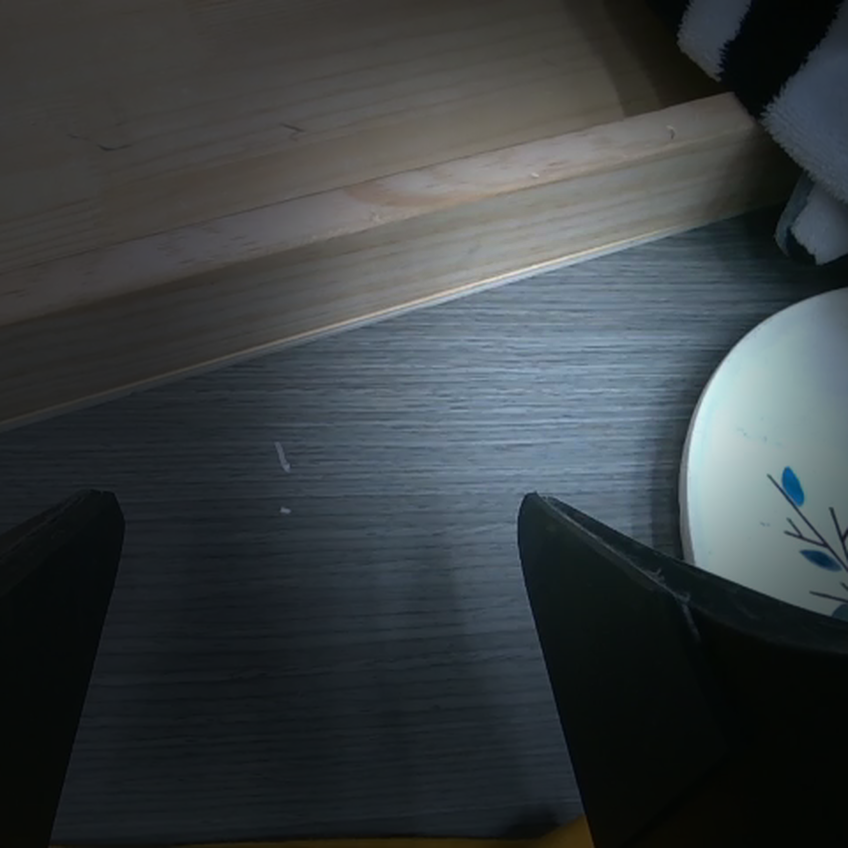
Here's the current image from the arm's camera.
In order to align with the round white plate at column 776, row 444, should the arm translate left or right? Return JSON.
{"value": "right"}
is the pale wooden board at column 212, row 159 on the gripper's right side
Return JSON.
{"value": false}
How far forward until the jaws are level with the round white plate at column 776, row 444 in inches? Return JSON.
{"value_in": 2.1}
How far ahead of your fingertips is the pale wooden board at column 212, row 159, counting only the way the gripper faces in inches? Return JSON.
{"value_in": 6.5}
